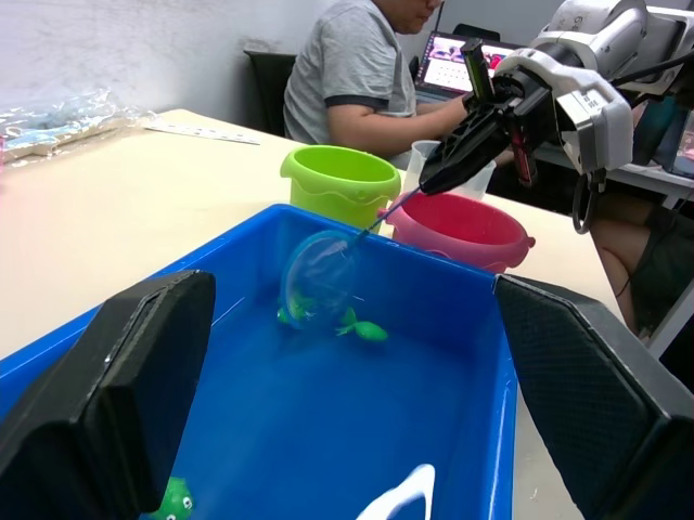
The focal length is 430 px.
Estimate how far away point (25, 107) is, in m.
0.540
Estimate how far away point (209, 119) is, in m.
0.768
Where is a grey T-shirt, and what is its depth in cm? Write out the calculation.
Location: (350, 64)
Edge pixels: (286, 88), (402, 50)
Size in pixels = √((402 - 286)² + (88 - 50)²) = 122 px
Real size ≈ 26.1 cm
Depth = focal length × real size / size in pixels = 430 × 26.1 / 122 = 92.0 cm
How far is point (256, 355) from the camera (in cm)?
26.7
